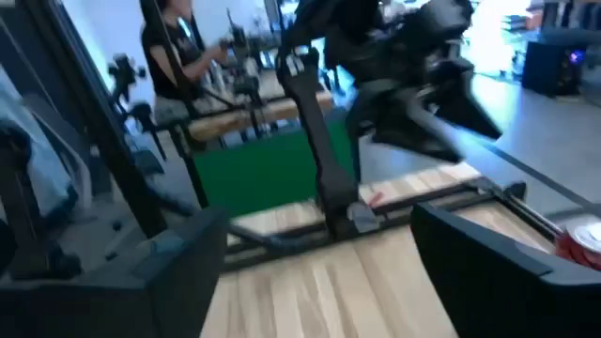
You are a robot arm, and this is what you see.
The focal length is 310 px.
What's the range from the camera to the red can? A rough figure will do. Answer: about 35 centimeters
What lateral offset do the fingertips have to make up to be aligned with the red can? A rough figure will do. Answer: right: 31 centimeters
in gripper-cam coordinates, is the red can an up move or a down move? Answer: down
